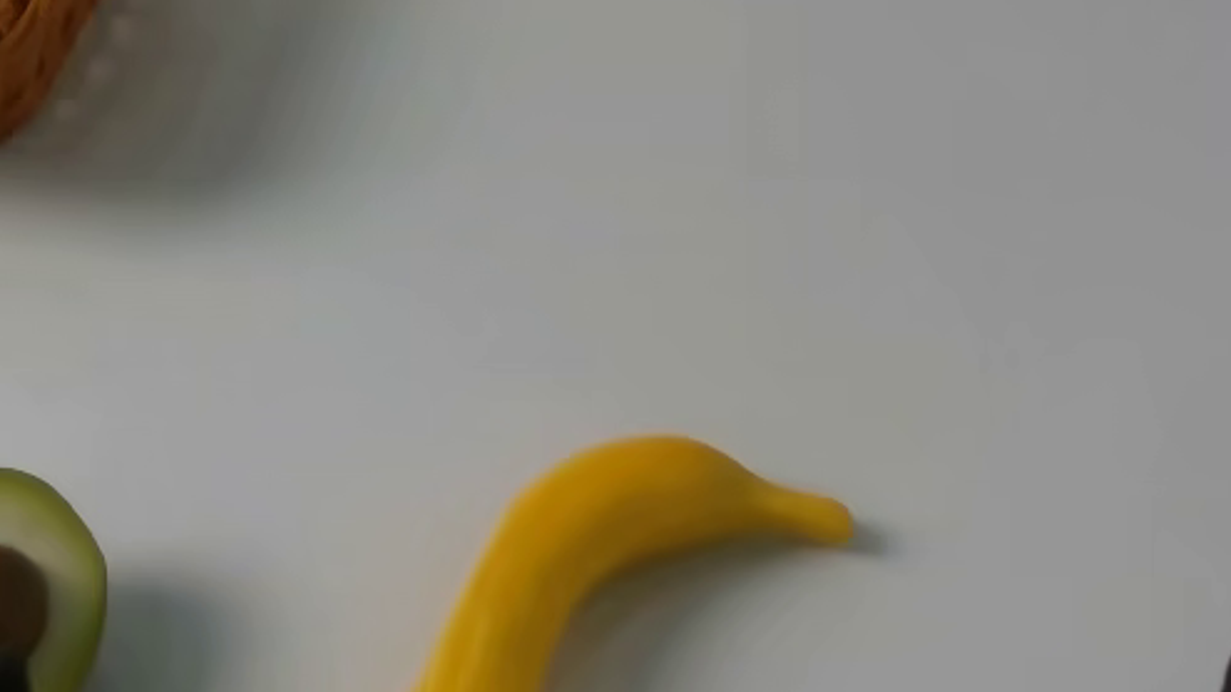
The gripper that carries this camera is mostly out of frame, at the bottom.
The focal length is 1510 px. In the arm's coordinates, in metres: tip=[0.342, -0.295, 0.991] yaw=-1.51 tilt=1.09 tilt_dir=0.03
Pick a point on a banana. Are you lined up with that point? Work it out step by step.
Banana: at (627, 504)
Spot straight below the gripper: below the image
Gap right in the image ≈ 0.034 m
Gap up in the image ≈ 0.163 m
Image right, in the arm's axes = (cos(yaw), sin(yaw)) = (cos(-1.51), sin(-1.51)) = (0.061, -0.998)
Image up, in the arm's axes = (-sin(yaw), cos(yaw)) = (0.998, 0.061)
Move = gap right × image right + gap up × image up = 0.034 × (0.061, -0.998) + 0.163 × (0.998, 0.061) = (0.165, -0.024) m
New position = tip + move = (0.342, -0.295) + (0.165, -0.024) = (0.507, -0.319) m
Distance to move = √(0.165² + (-0.024)²) = 0.167 m
Lined up (within 0.02 m)? 0.167 ≥ 0.02, so no
